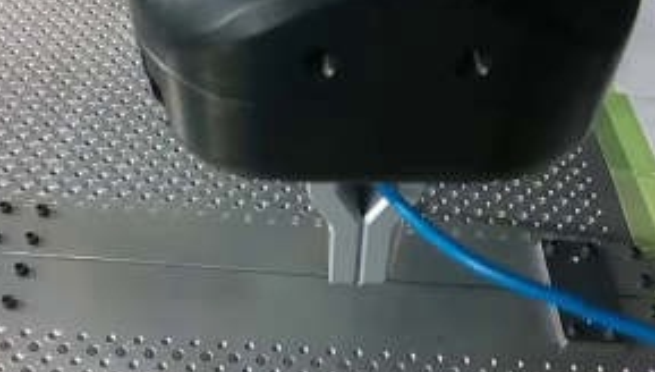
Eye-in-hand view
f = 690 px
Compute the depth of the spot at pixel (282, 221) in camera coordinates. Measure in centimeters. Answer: Around 58.1 cm.
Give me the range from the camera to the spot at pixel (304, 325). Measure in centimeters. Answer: Roughly 51.2 cm from the viewpoint.
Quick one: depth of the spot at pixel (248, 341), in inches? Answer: Approximately 19.6 in.
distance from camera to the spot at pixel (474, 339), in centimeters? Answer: Looks like 52.0 cm.
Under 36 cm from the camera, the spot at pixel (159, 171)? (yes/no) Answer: No
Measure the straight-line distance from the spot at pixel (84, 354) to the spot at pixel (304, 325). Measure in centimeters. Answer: ~15.9 cm
